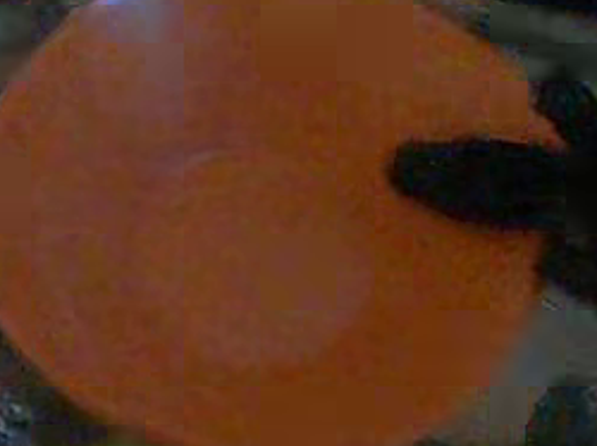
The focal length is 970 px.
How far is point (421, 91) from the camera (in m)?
0.34
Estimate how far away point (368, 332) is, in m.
0.29
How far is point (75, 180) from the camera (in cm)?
32.0
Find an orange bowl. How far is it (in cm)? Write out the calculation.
Pixel: (232, 230)
Endpoints: (31, 59), (498, 366)
Size in the image = √((498 − 31)² + (366 − 59)²) = 559 px
Physical size ≈ 17.5 cm
Depth = focal length × physical size / size in the image = 970 × 17.5 / 559 = 30.4 cm
